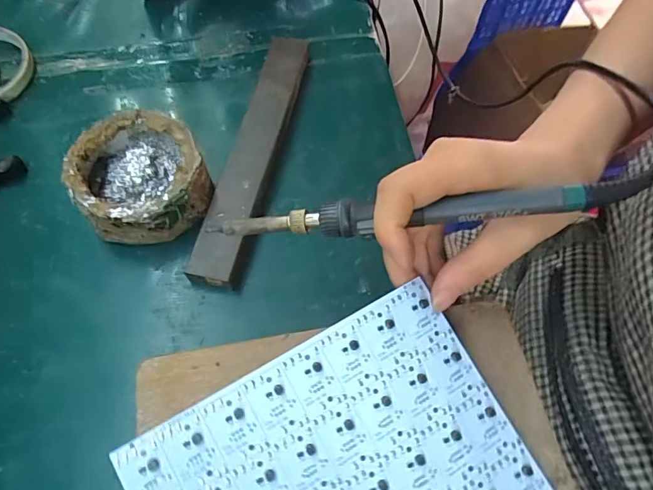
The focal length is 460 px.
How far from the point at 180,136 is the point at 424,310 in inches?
7.35

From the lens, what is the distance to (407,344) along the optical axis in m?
0.235

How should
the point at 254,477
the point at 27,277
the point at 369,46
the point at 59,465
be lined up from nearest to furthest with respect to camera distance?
the point at 254,477
the point at 59,465
the point at 27,277
the point at 369,46

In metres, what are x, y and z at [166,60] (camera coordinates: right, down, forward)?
(-0.133, -0.153, 0.376)

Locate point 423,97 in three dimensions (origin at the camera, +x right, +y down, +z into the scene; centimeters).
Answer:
(16.2, -25.0, 79.4)

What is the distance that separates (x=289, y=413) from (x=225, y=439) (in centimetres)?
3.2

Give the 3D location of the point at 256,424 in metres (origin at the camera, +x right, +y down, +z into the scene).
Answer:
(-0.033, 0.083, 0.213)

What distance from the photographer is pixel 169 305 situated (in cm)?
28.3

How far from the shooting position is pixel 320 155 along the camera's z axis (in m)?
0.341

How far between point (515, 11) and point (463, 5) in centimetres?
51.1

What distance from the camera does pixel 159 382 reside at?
0.825 feet

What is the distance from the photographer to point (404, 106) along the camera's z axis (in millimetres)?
801

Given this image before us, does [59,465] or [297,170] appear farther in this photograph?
[297,170]

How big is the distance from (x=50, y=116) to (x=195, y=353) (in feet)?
0.755

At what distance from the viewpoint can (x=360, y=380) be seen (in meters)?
0.226

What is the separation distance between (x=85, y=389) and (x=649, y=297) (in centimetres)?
28.7

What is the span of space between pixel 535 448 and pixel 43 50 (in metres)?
0.456

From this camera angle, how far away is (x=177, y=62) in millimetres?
375

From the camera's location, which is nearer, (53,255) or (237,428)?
(237,428)

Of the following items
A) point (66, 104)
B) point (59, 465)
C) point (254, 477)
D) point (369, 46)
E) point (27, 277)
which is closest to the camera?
point (254, 477)

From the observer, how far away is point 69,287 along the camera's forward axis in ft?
0.933

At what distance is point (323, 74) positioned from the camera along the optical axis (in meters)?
0.371

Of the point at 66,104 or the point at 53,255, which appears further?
the point at 66,104
